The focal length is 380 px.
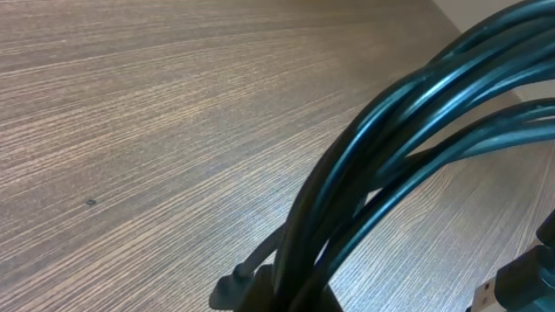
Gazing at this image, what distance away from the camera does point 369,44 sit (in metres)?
0.550

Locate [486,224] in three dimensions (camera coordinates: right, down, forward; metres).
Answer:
(0.262, 0.086, 0.463)

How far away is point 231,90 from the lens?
0.365 meters

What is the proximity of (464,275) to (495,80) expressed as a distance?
376mm

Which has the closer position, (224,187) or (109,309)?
(109,309)

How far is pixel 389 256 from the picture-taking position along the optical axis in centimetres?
35.5

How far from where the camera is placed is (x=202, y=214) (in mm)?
285

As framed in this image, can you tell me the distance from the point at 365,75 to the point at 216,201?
29.6 centimetres

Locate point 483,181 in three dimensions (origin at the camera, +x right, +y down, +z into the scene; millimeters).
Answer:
(285, 36, 511)

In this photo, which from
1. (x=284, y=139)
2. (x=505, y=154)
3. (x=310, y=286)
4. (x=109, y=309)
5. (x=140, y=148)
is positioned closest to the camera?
(x=310, y=286)

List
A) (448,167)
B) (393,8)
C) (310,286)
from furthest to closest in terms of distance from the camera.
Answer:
(393,8)
(448,167)
(310,286)

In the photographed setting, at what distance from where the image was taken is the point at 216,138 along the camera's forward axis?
0.326 meters

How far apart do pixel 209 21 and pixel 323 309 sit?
1.242ft

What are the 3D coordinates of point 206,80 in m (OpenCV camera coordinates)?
(-0.066, -0.071, 0.356)

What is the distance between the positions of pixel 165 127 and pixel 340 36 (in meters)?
0.310

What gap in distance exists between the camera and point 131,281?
239 mm

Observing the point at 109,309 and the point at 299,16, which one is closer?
the point at 109,309

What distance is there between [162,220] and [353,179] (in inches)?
8.27

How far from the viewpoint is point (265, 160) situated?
341 mm

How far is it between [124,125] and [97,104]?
0.025m

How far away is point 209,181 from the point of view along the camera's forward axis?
30.2 centimetres

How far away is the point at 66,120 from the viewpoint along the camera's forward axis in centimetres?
27.0

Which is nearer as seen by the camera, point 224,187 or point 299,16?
point 224,187
